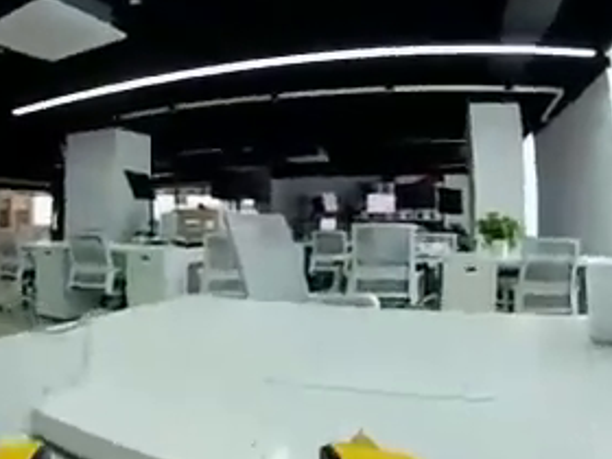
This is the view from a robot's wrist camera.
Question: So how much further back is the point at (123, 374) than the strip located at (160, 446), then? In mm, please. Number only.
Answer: 254

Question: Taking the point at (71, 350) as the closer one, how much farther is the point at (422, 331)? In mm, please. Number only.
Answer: 252

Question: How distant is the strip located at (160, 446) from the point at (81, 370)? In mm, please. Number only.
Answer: 321

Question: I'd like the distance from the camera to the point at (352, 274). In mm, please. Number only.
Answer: 3192

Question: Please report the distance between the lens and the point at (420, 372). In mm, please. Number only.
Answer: 607

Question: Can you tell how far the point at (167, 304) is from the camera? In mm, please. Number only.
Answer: 1064

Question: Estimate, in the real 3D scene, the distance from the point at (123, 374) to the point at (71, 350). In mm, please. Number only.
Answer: 140

